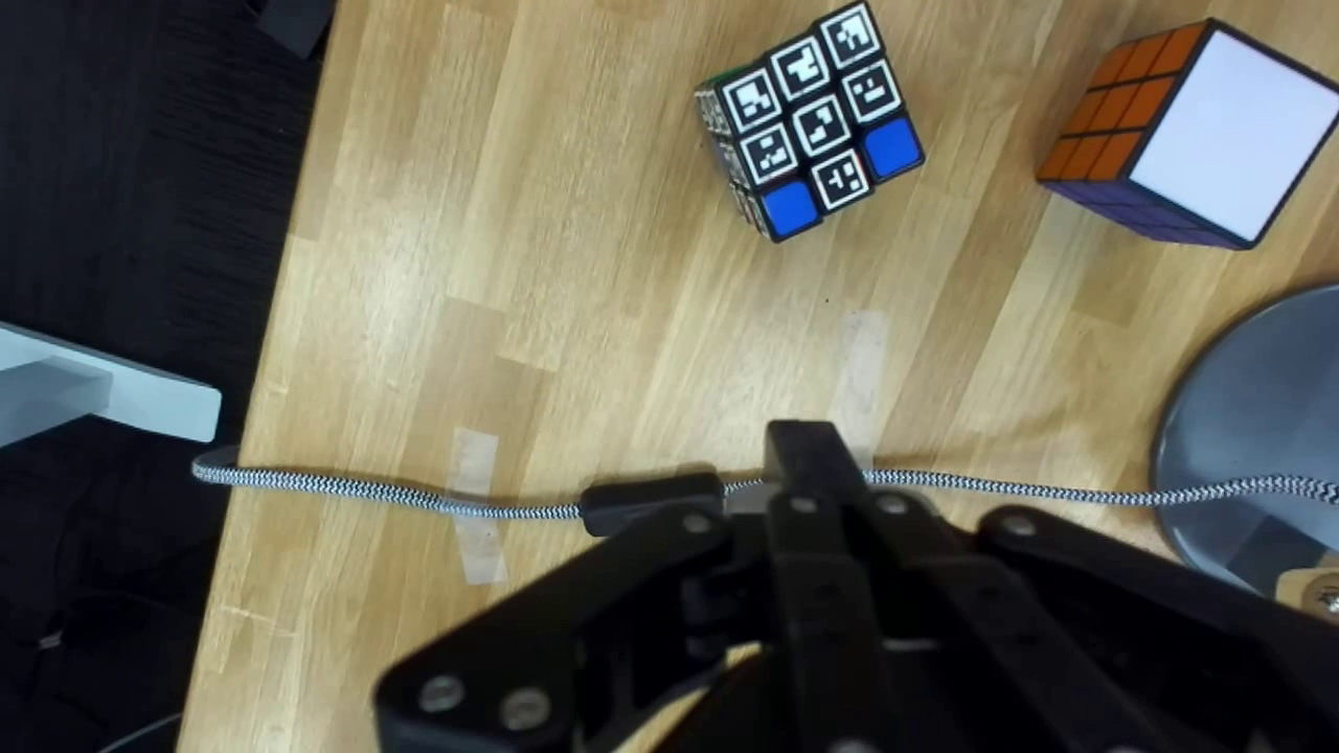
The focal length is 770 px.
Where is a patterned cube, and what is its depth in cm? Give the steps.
Pixel: (1201, 121)
Endpoints: (1091, 81), (1291, 189)
Size in the image = √((1291 − 1091)² + (189 − 81)²) = 227 px
Actual size ≈ 7.7 cm
Distance from the camera = focal length × actual size ÷ size in the image = 770 × 7.7 ÷ 227 = 26.1 cm
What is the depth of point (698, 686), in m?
0.12
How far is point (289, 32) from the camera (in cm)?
89.9
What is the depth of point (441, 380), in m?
0.32
